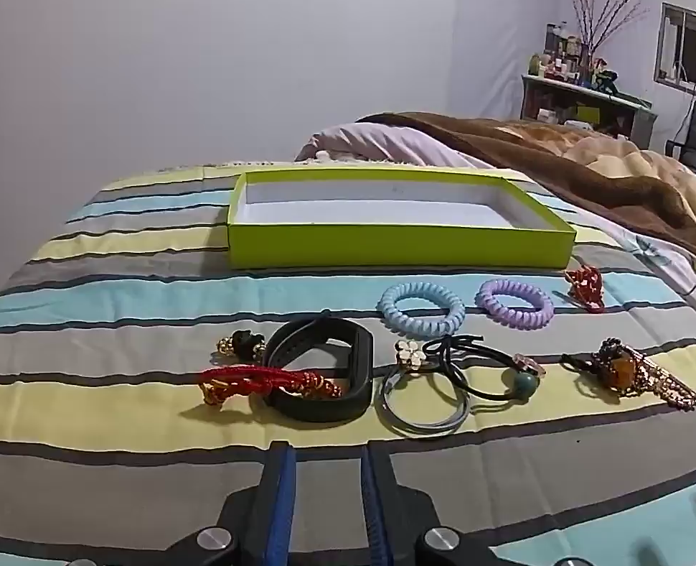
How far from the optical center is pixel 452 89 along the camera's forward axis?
196.3 cm

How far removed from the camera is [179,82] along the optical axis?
1.210 meters

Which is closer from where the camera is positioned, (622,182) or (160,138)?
(622,182)

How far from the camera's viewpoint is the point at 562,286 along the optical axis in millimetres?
323

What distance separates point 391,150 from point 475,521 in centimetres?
72.6

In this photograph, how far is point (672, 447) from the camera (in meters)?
0.177

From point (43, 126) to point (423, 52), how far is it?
5.003 feet

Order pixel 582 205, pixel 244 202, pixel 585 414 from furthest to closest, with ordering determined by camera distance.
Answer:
pixel 582 205 → pixel 244 202 → pixel 585 414

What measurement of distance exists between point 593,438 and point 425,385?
92 mm

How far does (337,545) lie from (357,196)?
36.3cm

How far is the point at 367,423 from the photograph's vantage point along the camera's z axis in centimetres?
19.2

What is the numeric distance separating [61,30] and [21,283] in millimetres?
1095

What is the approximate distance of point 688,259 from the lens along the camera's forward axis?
1.687 feet

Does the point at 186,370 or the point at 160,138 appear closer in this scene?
the point at 186,370

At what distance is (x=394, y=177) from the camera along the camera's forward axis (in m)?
0.451

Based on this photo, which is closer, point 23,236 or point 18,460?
point 18,460

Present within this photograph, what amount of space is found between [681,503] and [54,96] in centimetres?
144.7

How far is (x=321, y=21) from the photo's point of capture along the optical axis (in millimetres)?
1407

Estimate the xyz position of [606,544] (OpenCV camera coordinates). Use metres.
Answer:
(0.107, 0.101, 0.132)

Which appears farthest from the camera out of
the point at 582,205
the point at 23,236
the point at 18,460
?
the point at 23,236

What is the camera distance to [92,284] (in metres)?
0.285

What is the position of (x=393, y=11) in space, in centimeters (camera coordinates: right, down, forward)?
(19.3, -112.9, 156.6)

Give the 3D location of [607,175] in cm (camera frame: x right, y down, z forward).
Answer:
(53.3, -23.6, 78.1)
